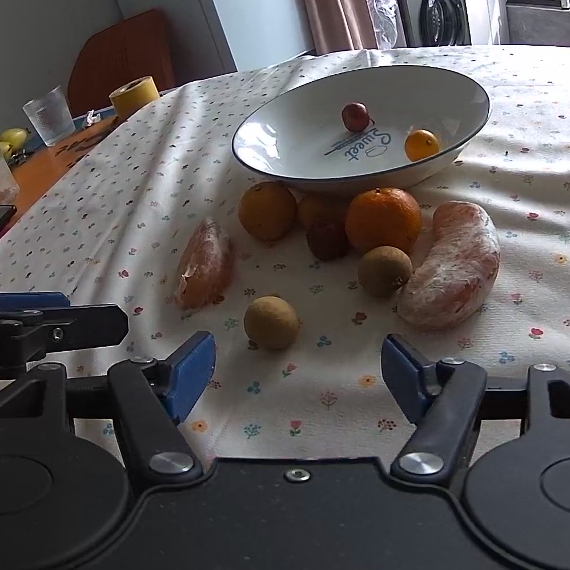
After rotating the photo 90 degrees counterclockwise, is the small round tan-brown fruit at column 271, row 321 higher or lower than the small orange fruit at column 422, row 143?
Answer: lower
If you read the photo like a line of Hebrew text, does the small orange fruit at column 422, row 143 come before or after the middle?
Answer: before
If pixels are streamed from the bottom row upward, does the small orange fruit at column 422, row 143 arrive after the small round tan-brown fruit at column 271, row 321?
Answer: yes
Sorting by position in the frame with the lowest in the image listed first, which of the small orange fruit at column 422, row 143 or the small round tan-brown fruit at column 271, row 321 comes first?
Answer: the small round tan-brown fruit
